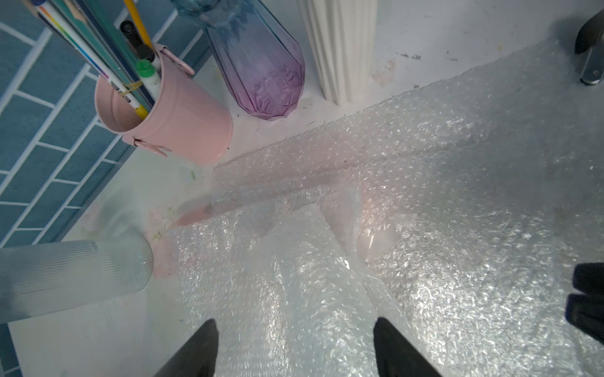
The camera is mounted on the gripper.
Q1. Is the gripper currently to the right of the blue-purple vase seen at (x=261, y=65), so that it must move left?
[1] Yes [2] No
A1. [1] Yes

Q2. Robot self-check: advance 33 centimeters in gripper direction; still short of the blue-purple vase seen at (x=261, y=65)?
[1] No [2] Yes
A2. [1] No

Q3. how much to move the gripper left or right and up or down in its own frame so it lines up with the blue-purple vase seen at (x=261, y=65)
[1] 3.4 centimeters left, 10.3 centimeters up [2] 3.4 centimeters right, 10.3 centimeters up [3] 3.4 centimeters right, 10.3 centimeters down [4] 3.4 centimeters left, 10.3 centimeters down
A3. [1] 3.4 centimeters left, 10.3 centimeters up

